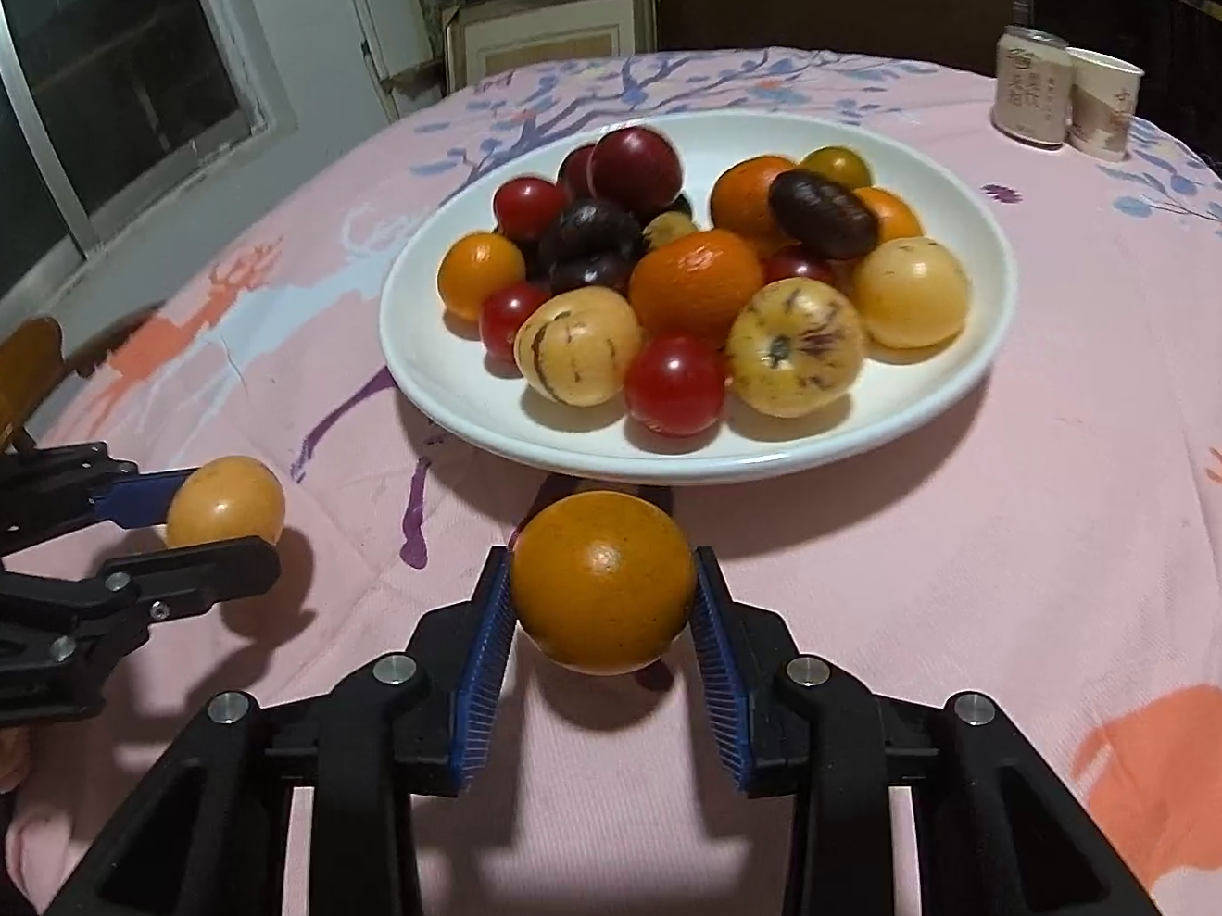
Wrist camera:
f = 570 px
To touch the orange at column 601, row 581, would the camera have to travel farther than the drink can at column 1032, row 85 is from it?
Answer: no
Which of the orange at column 601, row 581 or the drink can at column 1032, row 85 could the wrist camera touch with a shorter straight move?
Answer: the orange
If a reach ended at the drink can at column 1032, row 85 instead of the orange at column 601, row 581, which way must the arm go to fix it, left or right?
Answer: left
If this photo were printed on thin paper and viewed from the printed side, on which side would the drink can at column 1032, row 85 be: left or right?
Answer: right
